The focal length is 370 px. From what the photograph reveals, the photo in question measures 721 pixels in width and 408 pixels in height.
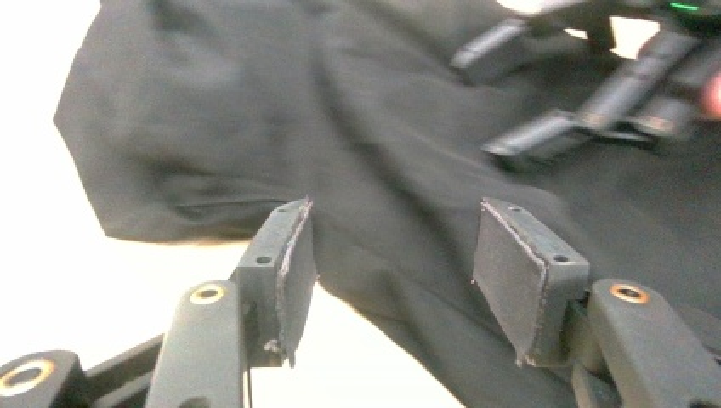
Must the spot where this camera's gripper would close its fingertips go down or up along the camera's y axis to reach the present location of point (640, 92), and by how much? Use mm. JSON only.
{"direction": "up", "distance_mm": 62}

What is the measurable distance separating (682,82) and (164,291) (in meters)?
0.253

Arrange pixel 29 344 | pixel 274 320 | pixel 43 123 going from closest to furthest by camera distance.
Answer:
pixel 274 320 → pixel 29 344 → pixel 43 123

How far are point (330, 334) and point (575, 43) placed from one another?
9.30 inches

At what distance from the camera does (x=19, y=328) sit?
14.5 cm

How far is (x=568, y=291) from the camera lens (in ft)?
0.230

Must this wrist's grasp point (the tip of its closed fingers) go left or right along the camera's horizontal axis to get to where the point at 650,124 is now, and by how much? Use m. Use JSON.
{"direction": "right", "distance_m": 0.130}

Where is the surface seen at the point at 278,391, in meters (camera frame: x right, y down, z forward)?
(-0.031, 0.071, 0.139)

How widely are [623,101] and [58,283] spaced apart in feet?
0.893

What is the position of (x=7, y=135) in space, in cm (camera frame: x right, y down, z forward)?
(-18.4, -3.6, 19.1)

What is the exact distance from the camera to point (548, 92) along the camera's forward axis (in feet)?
0.763

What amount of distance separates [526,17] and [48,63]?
0.292m

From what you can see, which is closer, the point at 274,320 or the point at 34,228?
the point at 274,320

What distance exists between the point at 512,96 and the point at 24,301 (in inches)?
10.60

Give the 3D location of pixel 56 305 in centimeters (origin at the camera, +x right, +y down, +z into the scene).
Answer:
(-12.6, 4.2, 15.1)

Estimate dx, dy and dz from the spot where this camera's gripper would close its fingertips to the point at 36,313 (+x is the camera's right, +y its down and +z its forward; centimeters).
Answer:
(-14.1, 3.7, 3.5)

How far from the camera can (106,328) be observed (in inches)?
5.75

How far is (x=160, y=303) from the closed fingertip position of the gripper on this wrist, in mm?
107

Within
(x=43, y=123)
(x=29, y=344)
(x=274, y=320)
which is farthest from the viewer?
(x=43, y=123)

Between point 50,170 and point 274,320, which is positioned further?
point 50,170

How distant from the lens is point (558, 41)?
9.37 inches

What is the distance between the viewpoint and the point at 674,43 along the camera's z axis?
0.176 m

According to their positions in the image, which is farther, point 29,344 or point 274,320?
point 29,344

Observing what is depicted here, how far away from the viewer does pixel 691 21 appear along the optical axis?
0.174m

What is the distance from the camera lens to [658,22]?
0.183 metres

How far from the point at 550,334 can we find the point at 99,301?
169 mm

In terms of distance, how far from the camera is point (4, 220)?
0.551 feet
